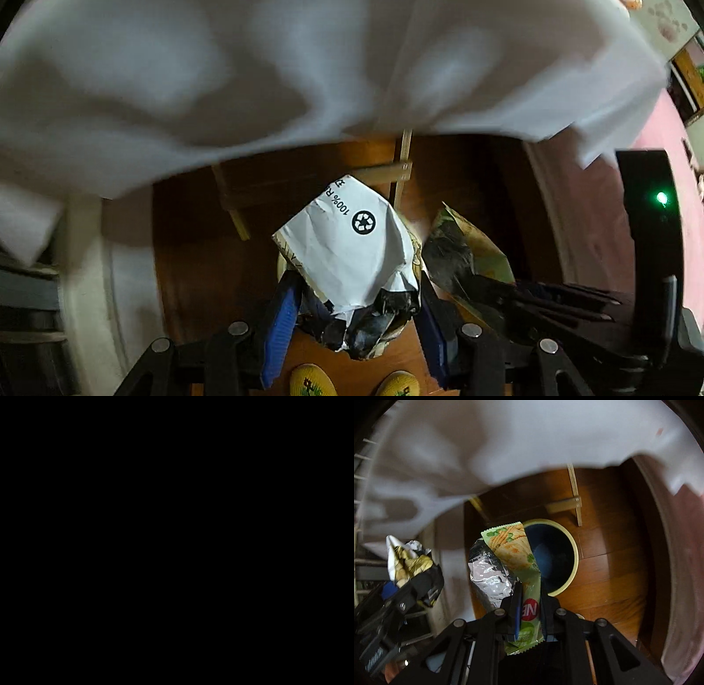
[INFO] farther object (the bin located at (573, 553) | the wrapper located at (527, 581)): the bin
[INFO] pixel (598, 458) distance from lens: 99 mm
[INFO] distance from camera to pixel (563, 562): 581 mm
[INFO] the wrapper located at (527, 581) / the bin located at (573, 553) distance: 282 mm
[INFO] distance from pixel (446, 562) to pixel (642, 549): 956 mm
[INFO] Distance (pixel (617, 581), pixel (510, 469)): 628 mm
